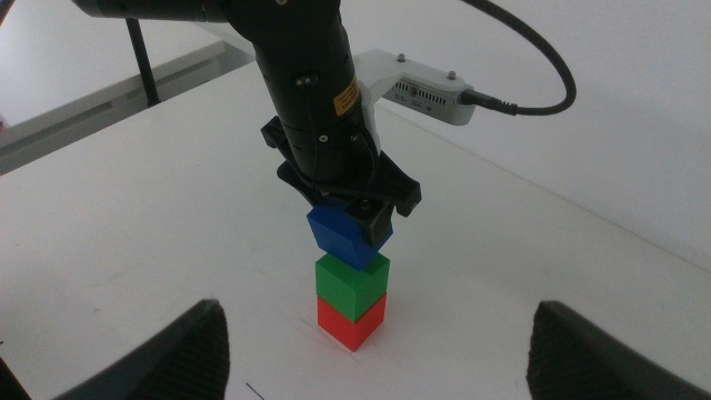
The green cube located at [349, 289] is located 33 cm from the end effector's fingertips.
